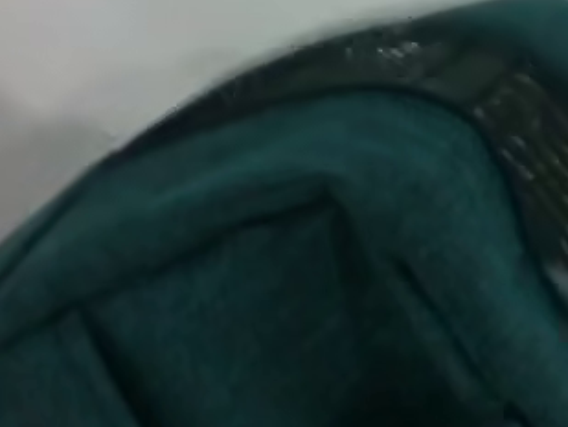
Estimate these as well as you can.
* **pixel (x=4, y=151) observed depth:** 32.1 cm
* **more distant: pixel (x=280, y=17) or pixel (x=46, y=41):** Pixel (x=280, y=17)
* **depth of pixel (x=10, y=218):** 31.5 cm
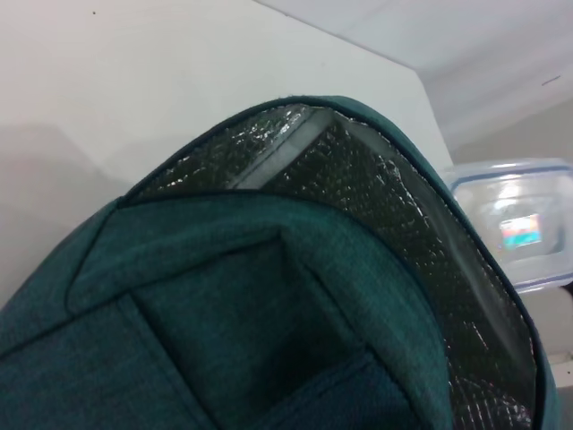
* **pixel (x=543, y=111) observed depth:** 139.0 cm
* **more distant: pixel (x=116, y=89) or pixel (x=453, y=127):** Pixel (x=453, y=127)
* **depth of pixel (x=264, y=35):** 52.5 cm
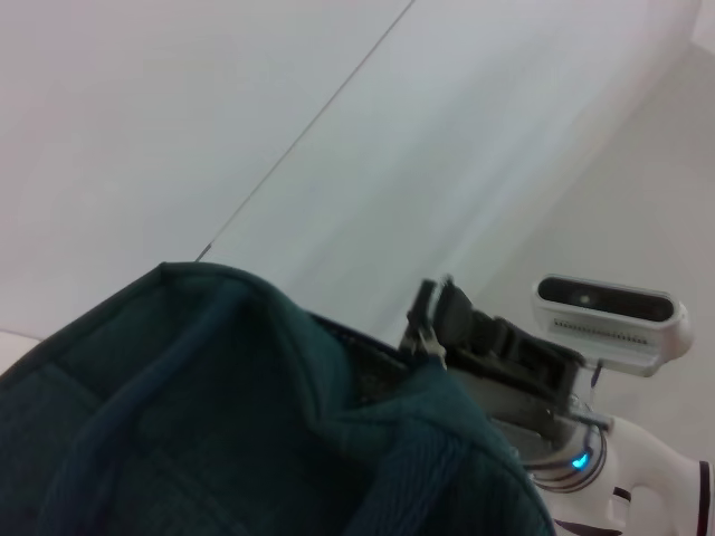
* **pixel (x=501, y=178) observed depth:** 115.3 cm
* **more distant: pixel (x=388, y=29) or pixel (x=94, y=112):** Pixel (x=388, y=29)
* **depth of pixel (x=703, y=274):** 151.4 cm
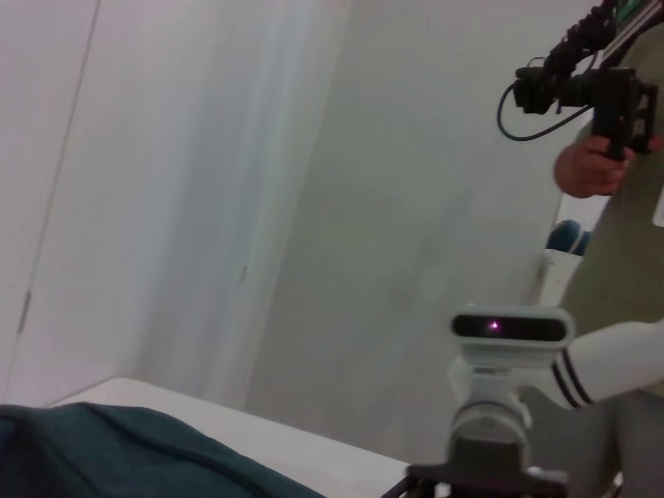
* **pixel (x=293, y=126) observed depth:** 133.9 cm
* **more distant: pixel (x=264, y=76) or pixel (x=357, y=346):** Pixel (x=357, y=346)
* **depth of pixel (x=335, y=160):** 158.5 cm
